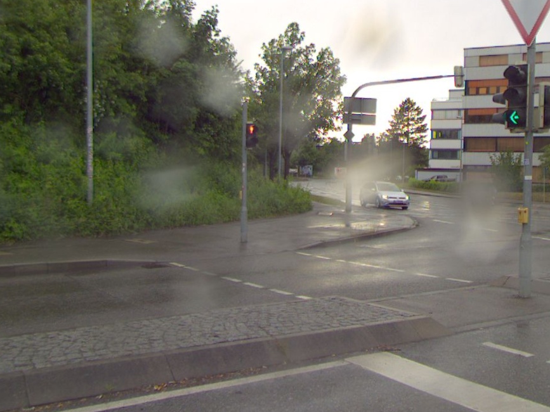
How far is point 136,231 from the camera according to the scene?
51.8 feet

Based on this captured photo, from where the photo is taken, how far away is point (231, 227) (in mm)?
16528

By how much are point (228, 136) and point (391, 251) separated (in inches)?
791

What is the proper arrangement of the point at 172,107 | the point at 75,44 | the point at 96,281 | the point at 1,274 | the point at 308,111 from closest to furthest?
the point at 1,274
the point at 96,281
the point at 75,44
the point at 172,107
the point at 308,111

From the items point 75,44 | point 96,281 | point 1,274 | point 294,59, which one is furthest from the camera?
point 294,59

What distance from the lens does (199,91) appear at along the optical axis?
26283mm

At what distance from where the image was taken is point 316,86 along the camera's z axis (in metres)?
49.6

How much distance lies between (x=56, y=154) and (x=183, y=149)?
25.9 feet

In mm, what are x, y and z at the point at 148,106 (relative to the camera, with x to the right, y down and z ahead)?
(-4699, -3563, 23265)

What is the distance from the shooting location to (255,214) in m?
21.4

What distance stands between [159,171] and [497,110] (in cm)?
1334

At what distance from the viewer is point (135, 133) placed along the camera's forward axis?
21190 millimetres

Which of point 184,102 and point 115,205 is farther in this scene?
point 184,102

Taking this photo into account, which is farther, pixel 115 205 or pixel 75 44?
pixel 75 44

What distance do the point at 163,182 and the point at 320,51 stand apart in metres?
31.3

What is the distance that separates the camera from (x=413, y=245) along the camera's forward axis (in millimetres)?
14808

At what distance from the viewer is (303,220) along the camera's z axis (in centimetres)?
1900

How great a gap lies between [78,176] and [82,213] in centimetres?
100

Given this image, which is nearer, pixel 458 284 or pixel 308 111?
pixel 458 284

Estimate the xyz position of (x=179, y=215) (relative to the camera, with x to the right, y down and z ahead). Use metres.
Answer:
(-2.71, 0.25, 17.95)

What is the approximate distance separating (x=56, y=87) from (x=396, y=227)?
434 inches

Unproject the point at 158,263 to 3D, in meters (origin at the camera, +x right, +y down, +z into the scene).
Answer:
(-2.00, 0.96, 10.88)

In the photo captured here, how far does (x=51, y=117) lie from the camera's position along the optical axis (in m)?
18.6
